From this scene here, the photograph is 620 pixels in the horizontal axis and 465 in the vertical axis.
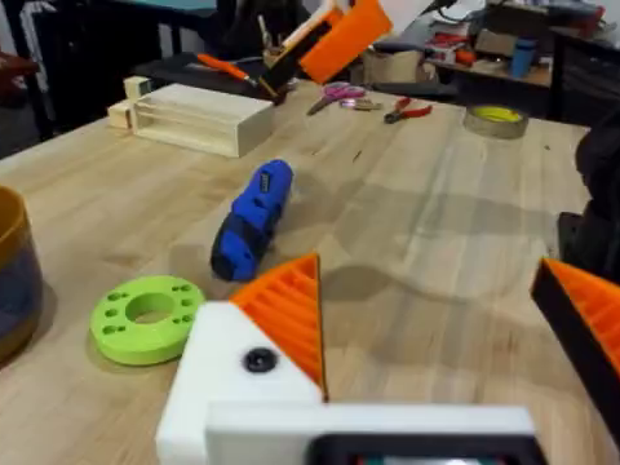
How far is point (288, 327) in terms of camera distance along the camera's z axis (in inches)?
5.40

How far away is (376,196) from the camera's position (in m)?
0.595

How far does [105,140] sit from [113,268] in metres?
0.329

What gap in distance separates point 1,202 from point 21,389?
0.481 feet

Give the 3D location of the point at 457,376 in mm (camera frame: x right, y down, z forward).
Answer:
(113, 110, 356)

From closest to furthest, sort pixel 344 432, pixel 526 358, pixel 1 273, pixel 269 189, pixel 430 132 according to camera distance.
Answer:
pixel 344 432, pixel 1 273, pixel 526 358, pixel 269 189, pixel 430 132

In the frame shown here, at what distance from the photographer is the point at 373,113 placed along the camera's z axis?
871 mm

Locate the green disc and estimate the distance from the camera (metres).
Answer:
(146, 318), 0.387 metres

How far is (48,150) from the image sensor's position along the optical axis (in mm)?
663

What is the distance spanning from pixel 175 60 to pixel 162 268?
1.833 feet

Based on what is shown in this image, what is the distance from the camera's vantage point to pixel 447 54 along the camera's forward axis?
230.9 cm

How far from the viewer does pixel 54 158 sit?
64.5cm

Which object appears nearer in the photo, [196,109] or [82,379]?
[82,379]

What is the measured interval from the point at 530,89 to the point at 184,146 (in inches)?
85.29

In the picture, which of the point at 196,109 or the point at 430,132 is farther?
the point at 430,132

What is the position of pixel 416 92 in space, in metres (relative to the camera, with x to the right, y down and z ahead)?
(0.272, -0.357, 1.197)

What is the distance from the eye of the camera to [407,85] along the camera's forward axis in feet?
3.990

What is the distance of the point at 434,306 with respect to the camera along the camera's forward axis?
42.2 cm
